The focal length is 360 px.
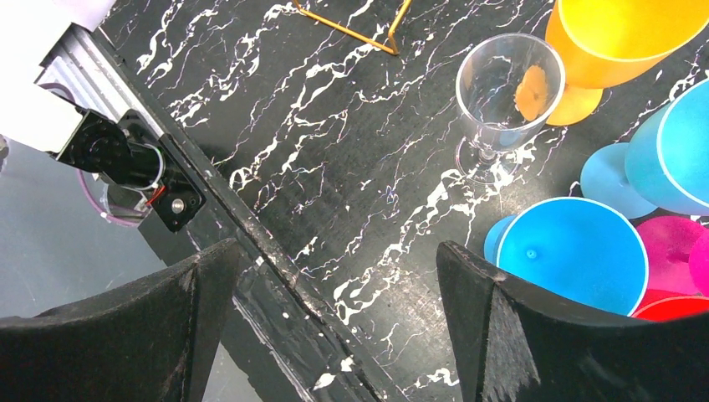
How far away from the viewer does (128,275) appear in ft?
1.721

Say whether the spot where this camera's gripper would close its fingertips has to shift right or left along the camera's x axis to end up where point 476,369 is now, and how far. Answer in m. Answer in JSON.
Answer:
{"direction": "right", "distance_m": 0.043}

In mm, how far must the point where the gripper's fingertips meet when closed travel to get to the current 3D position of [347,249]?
282

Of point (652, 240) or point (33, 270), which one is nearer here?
point (652, 240)

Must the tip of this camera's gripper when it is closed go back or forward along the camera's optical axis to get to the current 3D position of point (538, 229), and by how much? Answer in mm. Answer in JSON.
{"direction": "forward", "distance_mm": 139}

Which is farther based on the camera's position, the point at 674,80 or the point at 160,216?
the point at 160,216

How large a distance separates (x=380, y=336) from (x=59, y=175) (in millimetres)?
569

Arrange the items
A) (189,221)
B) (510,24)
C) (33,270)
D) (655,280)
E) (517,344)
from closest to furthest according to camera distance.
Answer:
(517,344) → (655,280) → (510,24) → (189,221) → (33,270)

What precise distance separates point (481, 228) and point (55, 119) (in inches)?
17.72

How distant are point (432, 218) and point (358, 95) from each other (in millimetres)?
171

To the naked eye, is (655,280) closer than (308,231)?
Yes

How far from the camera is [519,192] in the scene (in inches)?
14.87

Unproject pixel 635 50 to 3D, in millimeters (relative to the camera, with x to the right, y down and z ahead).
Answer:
(215, -118, 275)

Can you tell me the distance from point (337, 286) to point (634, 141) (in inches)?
12.34

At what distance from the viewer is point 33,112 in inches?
13.49

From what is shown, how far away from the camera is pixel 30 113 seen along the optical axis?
341 mm

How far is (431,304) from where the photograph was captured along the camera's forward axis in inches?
15.62

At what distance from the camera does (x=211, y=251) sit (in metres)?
0.124

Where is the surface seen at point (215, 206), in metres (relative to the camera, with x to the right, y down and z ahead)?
(-0.190, 0.002, 0.491)

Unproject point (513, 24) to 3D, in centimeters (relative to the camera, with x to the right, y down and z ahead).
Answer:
(17.2, -19.5, 39.0)

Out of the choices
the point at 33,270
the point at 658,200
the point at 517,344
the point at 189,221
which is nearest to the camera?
the point at 517,344

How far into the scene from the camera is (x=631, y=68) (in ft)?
0.729

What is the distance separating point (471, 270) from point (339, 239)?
330 millimetres

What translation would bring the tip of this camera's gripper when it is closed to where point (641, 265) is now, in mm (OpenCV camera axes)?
(172, 17, 56)

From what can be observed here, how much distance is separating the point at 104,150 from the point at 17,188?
1.147 feet

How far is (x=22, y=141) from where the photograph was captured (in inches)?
13.56

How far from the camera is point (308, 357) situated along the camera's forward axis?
437 millimetres
